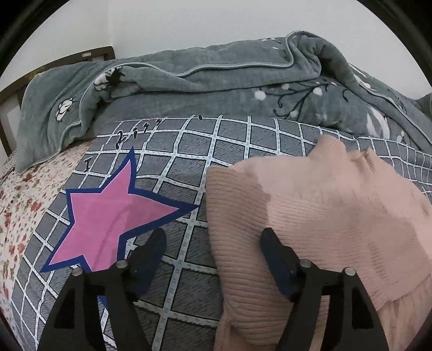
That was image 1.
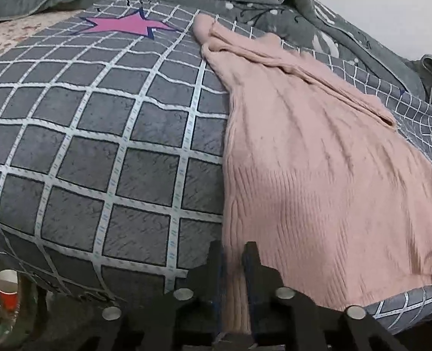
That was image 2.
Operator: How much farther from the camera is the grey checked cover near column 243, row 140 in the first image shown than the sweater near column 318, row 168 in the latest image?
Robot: 39 mm
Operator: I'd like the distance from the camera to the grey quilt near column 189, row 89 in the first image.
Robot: 247 mm
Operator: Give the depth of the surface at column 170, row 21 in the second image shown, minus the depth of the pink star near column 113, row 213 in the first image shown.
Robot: 211 mm
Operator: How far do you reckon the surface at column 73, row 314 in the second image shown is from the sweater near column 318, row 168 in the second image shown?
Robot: 641 mm
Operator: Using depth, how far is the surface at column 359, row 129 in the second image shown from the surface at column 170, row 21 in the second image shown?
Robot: 357 mm
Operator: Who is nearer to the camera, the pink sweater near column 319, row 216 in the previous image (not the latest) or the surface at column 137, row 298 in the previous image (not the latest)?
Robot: The surface at column 137, row 298 in the previous image (not the latest)
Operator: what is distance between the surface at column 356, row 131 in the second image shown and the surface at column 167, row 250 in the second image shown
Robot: 219 mm
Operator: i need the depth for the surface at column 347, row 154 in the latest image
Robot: 183 mm
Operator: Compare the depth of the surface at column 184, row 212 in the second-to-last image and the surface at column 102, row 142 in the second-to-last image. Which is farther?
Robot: The surface at column 102, row 142 in the second-to-last image
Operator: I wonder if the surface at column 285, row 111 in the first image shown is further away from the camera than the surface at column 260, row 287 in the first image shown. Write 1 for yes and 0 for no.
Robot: 1
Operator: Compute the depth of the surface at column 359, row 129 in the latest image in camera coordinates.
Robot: 219 mm
